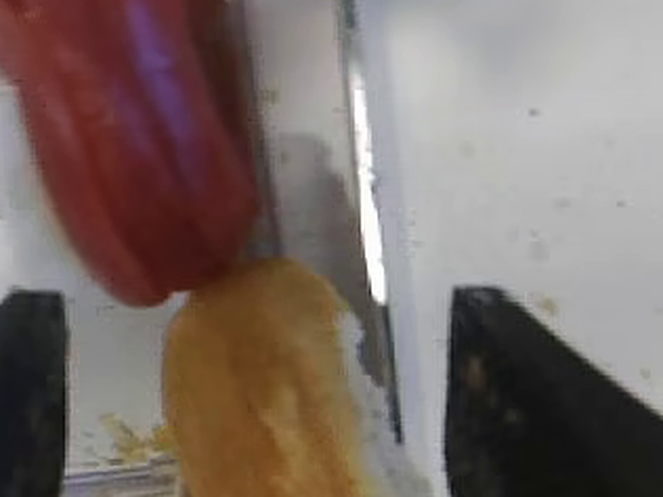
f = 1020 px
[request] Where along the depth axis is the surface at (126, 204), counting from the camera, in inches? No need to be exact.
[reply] 7 inches
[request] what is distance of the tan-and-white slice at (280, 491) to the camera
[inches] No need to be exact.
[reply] 8 inches
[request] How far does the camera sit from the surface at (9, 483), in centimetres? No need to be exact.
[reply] 10 centimetres
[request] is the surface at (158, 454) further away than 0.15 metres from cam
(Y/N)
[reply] Y
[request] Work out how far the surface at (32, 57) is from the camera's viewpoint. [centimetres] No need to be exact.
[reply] 16 centimetres
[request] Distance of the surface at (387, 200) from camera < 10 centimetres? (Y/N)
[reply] N
